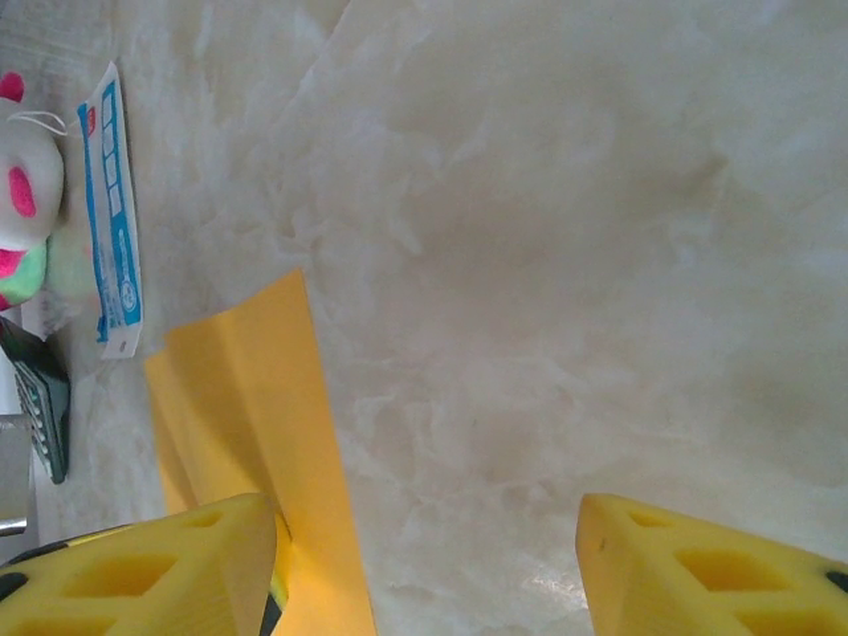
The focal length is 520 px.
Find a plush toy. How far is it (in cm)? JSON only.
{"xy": [31, 159], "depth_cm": 39.6}
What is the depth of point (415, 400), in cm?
16.8
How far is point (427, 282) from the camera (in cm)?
16.2
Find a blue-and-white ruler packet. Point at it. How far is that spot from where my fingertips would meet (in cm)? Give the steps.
Where the fingertips would meet: pixel (427, 520), depth ≈ 9.3 cm
Blue-and-white ruler packet: pixel (110, 199), depth ≈ 34.4 cm
Ahead = object depth - fingertip depth = 34.4 - 9.3 = 25.1 cm
Right of the fingertips ≈ -20.9 cm
Down from the fingertips ≈ -11.8 cm
Straight-line distance = √(ahead² + right² + down²) = √(25.1² + (-20.9)² + (-11.8)²) = 34.7 cm
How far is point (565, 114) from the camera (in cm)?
12.8
